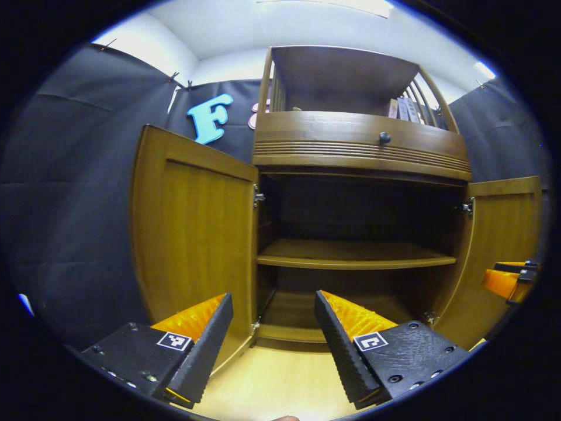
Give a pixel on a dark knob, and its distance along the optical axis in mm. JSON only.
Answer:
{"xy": [384, 137], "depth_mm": 306}

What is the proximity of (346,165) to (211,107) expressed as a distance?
0.81 meters

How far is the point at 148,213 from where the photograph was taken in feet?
0.47

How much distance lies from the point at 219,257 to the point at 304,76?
77.2 cm

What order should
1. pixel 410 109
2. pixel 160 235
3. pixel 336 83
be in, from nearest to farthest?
pixel 160 235
pixel 410 109
pixel 336 83

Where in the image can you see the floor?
(281, 380)

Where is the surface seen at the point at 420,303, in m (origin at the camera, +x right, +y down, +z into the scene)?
(0.468, 0.353, 0.416)

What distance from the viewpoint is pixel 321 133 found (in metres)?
0.34

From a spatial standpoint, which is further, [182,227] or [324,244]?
[324,244]

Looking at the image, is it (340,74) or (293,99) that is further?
(293,99)

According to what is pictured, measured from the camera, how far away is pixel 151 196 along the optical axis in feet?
0.48

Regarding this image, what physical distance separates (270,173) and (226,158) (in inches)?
4.86

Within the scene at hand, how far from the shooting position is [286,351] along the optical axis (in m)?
0.41

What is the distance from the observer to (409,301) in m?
0.49

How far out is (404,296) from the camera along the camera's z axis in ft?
1.78

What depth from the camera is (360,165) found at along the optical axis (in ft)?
1.08

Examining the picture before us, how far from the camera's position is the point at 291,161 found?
348 mm

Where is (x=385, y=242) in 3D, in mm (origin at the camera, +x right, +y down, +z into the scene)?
(344, 120, 532)

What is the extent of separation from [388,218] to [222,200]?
61.2cm

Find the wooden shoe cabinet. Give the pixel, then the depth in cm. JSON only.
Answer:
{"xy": [357, 152], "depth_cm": 33.0}
